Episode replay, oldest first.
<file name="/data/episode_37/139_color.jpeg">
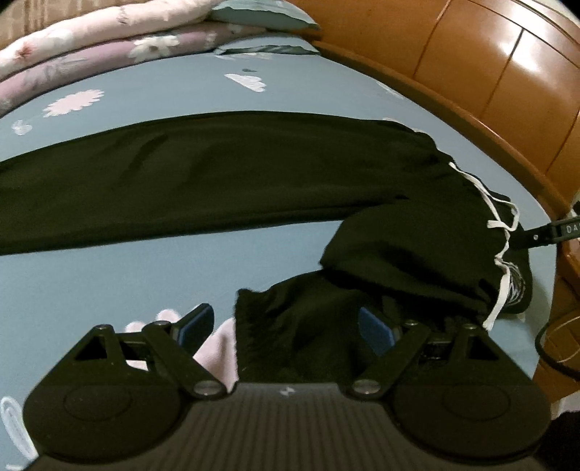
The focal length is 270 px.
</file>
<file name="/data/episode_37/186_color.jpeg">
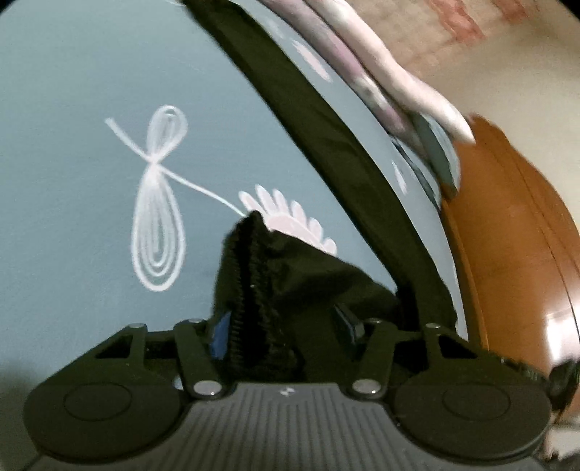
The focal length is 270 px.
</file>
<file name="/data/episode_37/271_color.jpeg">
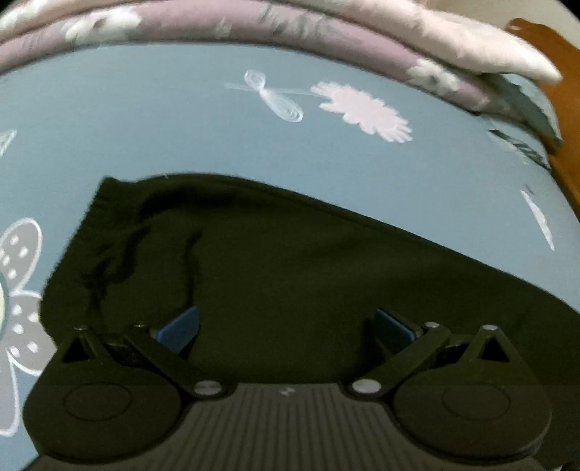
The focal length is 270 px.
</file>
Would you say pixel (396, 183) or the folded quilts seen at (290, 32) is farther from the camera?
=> the folded quilts seen at (290, 32)
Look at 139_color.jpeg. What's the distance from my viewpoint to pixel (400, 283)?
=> roughly 20.9 centimetres
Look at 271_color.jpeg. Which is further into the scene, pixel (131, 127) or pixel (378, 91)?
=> pixel (378, 91)
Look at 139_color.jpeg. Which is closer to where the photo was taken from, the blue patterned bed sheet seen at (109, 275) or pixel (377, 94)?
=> the blue patterned bed sheet seen at (109, 275)
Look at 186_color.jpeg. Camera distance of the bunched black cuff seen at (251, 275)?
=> roughly 15.6 centimetres
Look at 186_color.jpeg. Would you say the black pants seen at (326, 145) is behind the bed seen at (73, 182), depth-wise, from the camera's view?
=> yep
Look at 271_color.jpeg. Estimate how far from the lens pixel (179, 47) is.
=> roughly 36.3 centimetres
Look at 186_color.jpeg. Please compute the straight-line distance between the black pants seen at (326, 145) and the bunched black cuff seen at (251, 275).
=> roughly 27.2 centimetres
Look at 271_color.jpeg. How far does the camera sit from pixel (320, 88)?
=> roughly 34.0 centimetres
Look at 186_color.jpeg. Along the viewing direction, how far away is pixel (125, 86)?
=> roughly 15.0 centimetres
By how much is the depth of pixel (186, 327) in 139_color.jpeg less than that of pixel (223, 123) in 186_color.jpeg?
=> 11.9 centimetres
